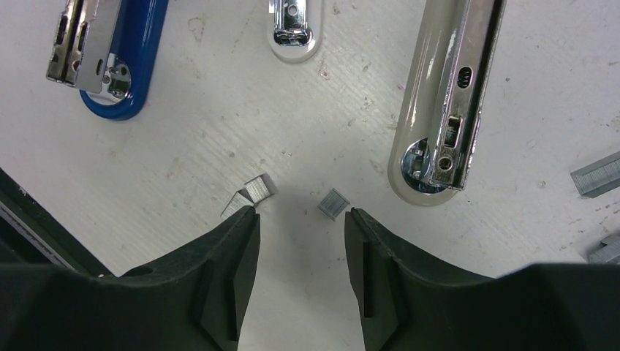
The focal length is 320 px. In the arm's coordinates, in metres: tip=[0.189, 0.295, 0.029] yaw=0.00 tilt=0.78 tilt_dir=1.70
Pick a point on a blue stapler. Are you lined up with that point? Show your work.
Blue stapler: pixel (106, 40)
Where the gripper would land if lowered straight down: (307, 203)
Error right in the image ≈ -0.096 m
Error up in the image ≈ 0.083 m
Image right, in the arm's axes = (cos(yaw), sin(yaw)) = (cos(0.00), sin(0.00)) = (1.000, 0.000)
Image up, in the arm's axes = (-sin(yaw), cos(yaw)) = (0.000, 1.000)
Move = error right × image right + error up × image up = -0.096 × (1.000, 0.000) + 0.083 × (0.000, 1.000) = (-0.096, 0.083) m
New position = tip + move = (0.189, 0.295) + (-0.096, 0.083) = (0.093, 0.378) m
Distance to move = √((-0.096)² + 0.083²) = 0.127 m
Lined up (within 0.02 m)? 0.127 ≥ 0.02, so no
